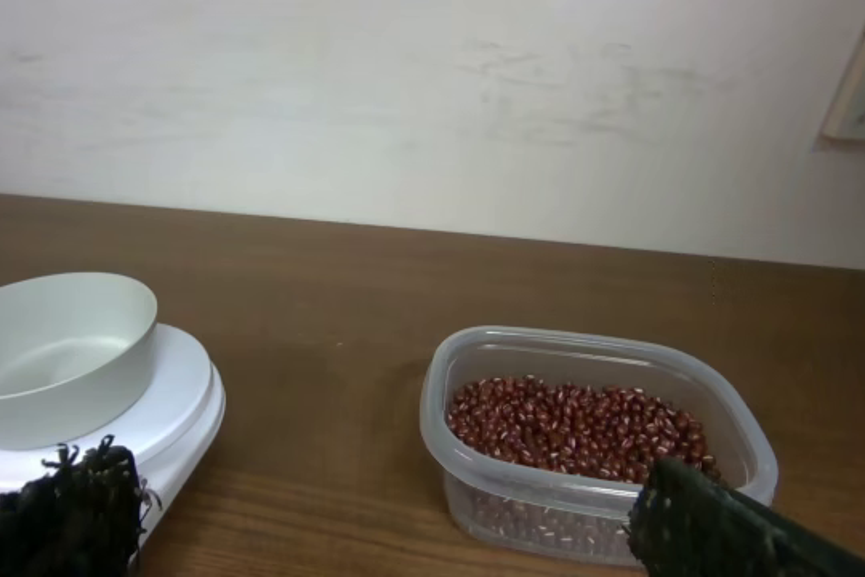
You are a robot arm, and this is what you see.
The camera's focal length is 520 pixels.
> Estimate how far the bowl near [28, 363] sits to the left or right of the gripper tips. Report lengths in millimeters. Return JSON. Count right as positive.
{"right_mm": -228}
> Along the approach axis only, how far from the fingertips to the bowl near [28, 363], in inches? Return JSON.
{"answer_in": 7.7}
